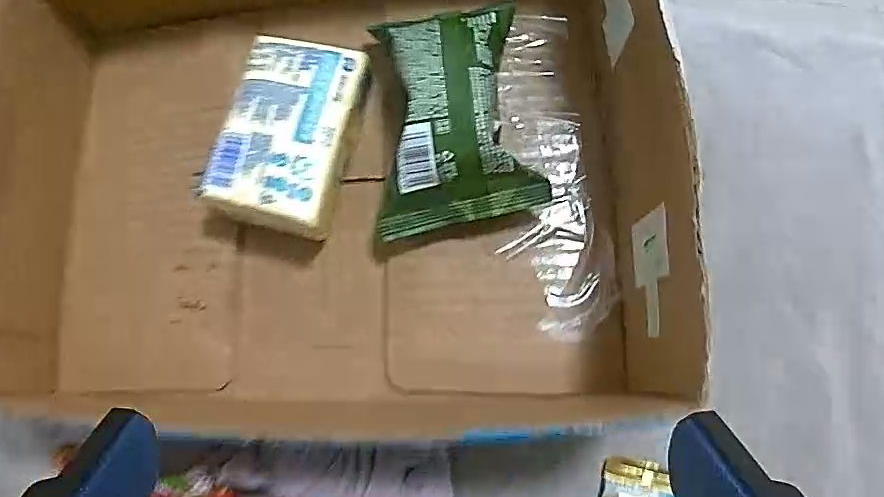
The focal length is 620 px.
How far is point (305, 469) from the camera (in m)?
0.282
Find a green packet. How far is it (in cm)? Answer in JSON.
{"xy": [451, 118], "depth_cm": 27.3}
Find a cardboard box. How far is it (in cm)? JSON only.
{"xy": [7, 210], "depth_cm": 28.2}
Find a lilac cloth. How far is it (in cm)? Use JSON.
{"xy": [367, 494], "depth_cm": 27.6}
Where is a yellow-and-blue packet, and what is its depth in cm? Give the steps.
Position in the image: (283, 142)
Endpoints: (258, 226), (309, 42)
Size in pixels = √((309 - 258)² + (226 - 42)²) = 191 px
Actual size ≈ 9.5 cm
Depth = focal length · actual size / size in pixels = 620 · 9.5 / 191 = 30.8 cm
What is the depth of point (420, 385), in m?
0.294
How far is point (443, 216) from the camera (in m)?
0.292
